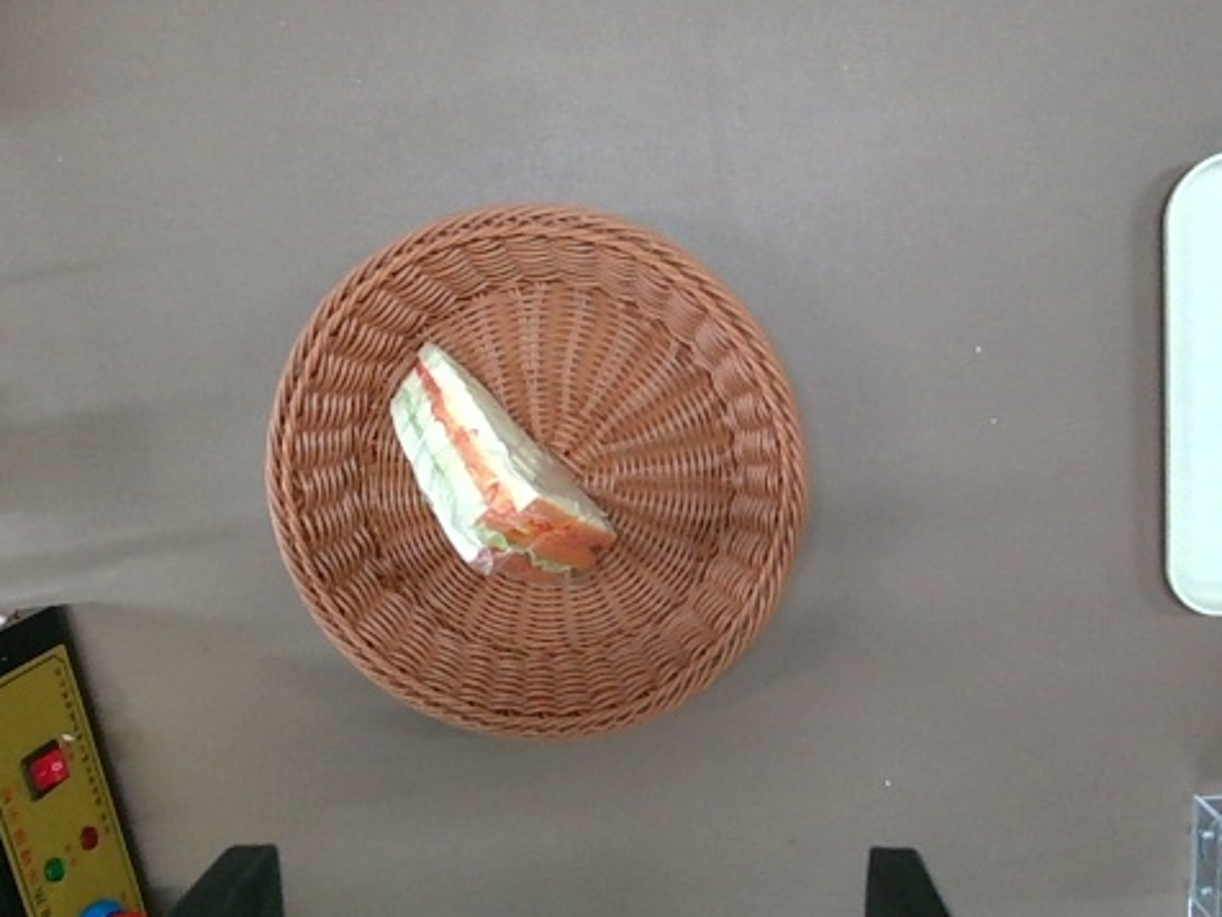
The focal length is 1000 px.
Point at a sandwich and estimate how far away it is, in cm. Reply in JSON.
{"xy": [496, 468], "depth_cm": 48.0}
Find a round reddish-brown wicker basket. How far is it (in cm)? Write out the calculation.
Location: (702, 610)
Edges: (417, 232), (658, 714)
Size in the image = √((658 − 417)² + (714 − 232)²) = 539 px
Actual size ≈ 29.0 cm
Depth = focal length × actual size ÷ size in the image = 1000 × 29.0 ÷ 539 = 53.8 cm
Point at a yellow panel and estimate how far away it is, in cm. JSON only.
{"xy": [47, 802], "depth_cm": 56.4}
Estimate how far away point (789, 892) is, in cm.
65.5
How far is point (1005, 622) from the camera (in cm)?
61.1
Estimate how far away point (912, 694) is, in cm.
62.2
